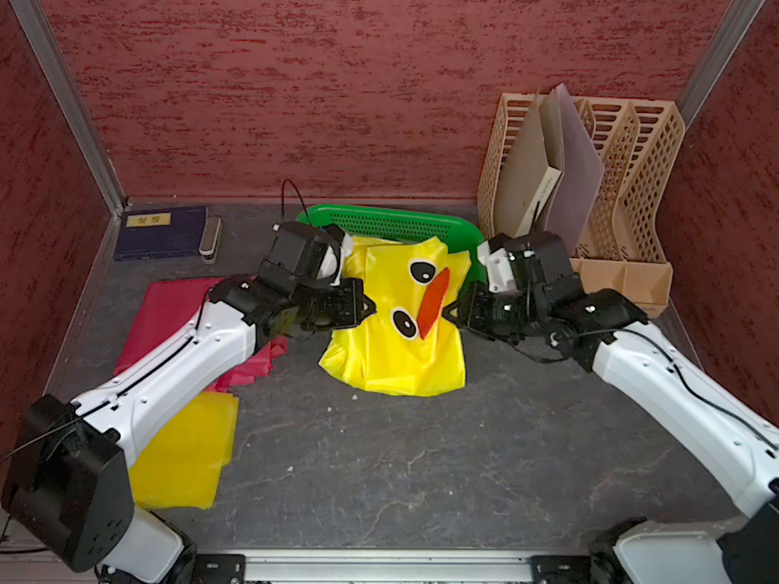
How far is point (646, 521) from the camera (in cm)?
66.6
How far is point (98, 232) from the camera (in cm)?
121.2
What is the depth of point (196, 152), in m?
1.167
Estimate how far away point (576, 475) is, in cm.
85.5
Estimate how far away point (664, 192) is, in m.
1.042
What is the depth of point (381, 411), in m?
0.913
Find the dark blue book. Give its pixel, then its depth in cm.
(172, 233), 115.1 cm
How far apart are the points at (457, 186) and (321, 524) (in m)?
0.755
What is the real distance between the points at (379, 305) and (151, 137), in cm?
65.1
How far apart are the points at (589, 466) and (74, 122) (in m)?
1.130
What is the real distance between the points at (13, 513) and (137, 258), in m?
0.718
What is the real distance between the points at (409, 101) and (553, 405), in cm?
62.3
